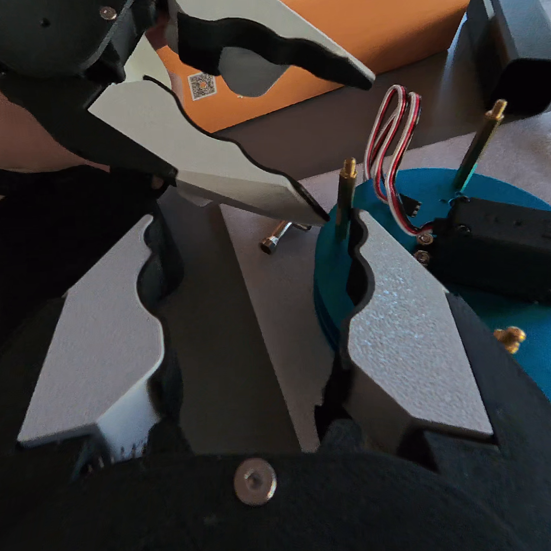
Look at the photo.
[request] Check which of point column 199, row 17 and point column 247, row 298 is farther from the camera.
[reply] point column 247, row 298
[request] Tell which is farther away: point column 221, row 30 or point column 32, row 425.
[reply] point column 221, row 30
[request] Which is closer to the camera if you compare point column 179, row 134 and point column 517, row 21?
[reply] point column 179, row 134
